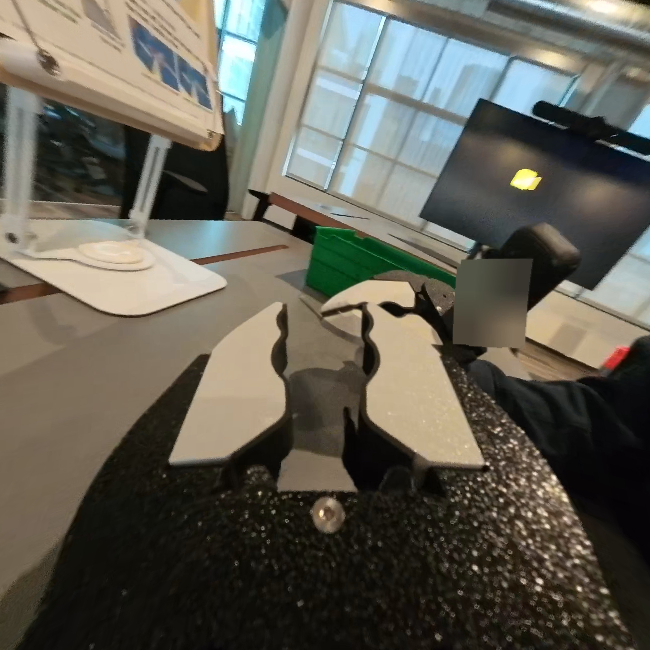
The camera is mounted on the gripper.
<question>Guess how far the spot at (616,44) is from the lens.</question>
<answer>I'd say 2.47 metres.</answer>
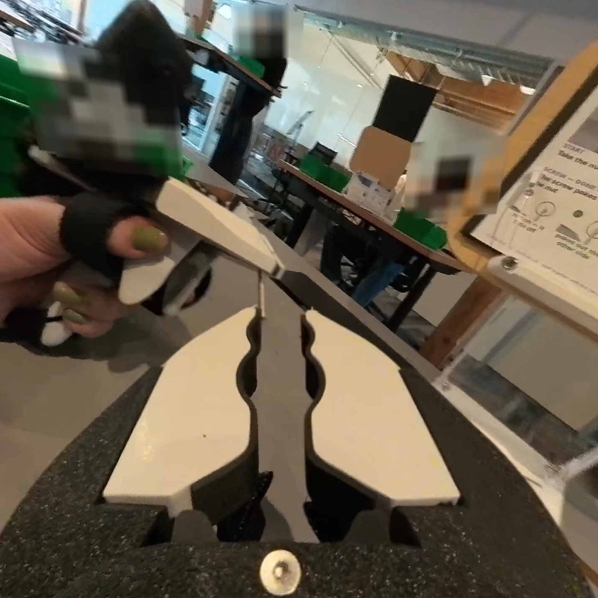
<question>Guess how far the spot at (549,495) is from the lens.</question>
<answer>I'd say 0.33 metres.</answer>
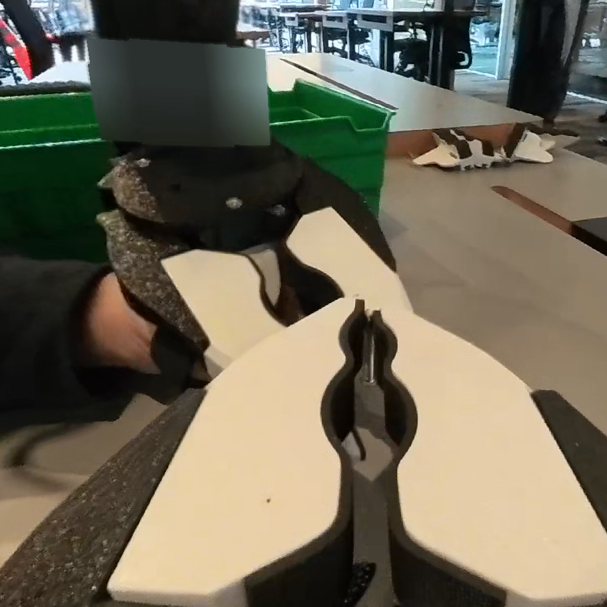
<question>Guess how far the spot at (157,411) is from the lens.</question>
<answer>I'd say 0.27 metres.</answer>
